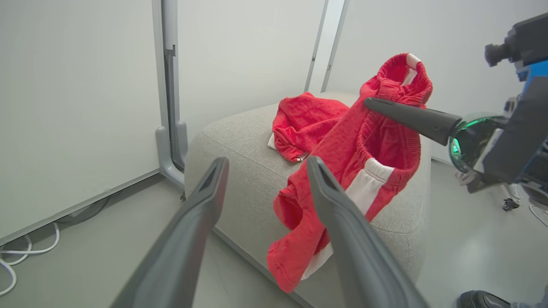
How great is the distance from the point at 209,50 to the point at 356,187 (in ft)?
2.458

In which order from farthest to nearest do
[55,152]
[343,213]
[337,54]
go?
[337,54], [55,152], [343,213]

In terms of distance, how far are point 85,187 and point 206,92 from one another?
19.55 inches

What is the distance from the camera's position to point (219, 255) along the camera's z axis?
593 mm

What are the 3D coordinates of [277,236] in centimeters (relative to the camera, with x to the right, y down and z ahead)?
(0.6, 17.4, 40.4)

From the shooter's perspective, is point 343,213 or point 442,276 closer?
point 343,213

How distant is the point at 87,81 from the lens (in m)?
0.491

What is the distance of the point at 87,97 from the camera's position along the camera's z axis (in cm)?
50.4

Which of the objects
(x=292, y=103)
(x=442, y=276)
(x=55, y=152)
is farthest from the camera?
(x=442, y=276)

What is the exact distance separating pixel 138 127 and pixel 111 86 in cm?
14.9

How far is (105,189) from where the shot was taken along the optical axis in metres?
0.628

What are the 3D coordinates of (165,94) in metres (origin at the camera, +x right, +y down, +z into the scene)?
(-0.360, -0.178, 0.685)

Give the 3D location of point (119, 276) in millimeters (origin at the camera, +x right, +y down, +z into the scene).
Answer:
(-387, 324, 499)

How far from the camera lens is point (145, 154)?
70.3cm

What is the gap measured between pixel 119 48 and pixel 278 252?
621 millimetres

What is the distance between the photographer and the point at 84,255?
52.7 centimetres

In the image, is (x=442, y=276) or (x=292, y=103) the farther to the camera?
(x=442, y=276)

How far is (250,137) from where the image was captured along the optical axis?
0.487 m

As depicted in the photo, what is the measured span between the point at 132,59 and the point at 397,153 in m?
0.670

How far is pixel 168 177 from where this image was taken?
2.519ft

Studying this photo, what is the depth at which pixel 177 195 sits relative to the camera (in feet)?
2.536

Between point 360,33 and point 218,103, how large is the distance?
1.011 m

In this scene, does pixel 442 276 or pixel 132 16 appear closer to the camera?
pixel 132 16
